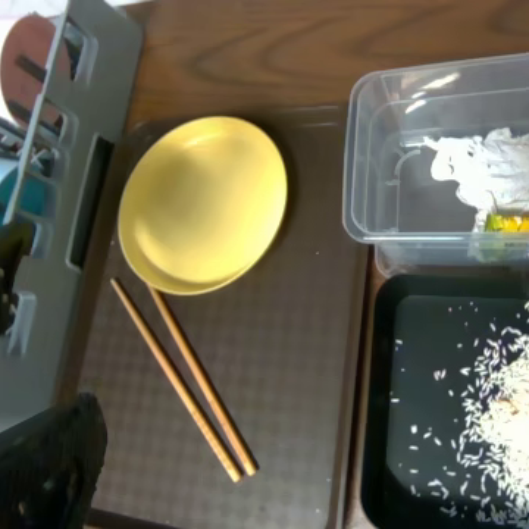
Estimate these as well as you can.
Left of the end effector or right of it, where's the yellow plate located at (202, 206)?
Left.
How far away along the pointing direction is the yellow plate from the gripper fingertips?
39.1 cm.
